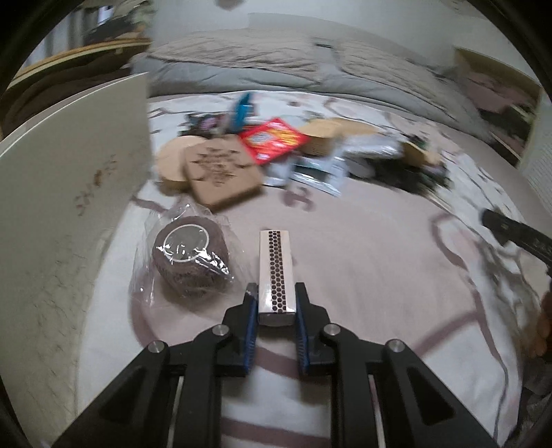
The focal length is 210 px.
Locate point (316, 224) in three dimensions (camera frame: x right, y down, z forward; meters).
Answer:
(0.034, -0.010, 0.168)

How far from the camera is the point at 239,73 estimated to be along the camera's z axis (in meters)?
0.592

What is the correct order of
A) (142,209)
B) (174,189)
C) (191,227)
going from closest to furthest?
(191,227)
(142,209)
(174,189)

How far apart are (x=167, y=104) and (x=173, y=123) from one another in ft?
0.466

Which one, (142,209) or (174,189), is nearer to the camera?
(142,209)

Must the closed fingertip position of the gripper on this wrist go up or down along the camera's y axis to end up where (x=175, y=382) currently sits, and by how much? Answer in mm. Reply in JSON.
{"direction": "down", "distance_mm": 20}

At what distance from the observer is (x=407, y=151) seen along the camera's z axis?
21.2cm

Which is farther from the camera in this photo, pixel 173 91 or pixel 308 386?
pixel 173 91

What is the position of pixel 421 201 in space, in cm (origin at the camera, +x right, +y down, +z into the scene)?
(17.5, -4.2, 20.4)

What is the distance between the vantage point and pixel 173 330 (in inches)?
4.06

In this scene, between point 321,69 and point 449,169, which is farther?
point 321,69

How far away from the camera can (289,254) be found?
0.386ft

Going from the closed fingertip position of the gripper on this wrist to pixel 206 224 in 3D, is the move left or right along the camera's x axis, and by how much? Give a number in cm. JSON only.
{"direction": "left", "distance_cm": 3.7}

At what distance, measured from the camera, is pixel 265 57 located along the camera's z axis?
0.587 m

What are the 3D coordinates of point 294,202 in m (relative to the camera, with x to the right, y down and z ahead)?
(0.018, -0.030, 0.185)

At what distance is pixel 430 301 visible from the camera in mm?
117

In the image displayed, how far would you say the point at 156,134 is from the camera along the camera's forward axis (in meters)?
0.304

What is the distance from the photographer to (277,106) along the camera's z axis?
393 millimetres

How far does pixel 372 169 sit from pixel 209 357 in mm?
244

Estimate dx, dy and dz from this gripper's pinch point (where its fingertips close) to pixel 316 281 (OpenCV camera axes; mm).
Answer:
(27, -6, 1)

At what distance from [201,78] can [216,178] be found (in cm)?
67.2

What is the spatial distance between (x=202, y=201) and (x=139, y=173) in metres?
0.094

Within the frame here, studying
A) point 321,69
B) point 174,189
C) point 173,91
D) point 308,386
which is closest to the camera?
point 308,386

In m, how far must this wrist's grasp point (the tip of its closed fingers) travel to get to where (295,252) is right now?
0.033

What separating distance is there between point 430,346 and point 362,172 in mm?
195

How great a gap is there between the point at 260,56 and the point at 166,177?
29.16 inches

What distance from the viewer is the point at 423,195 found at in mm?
214
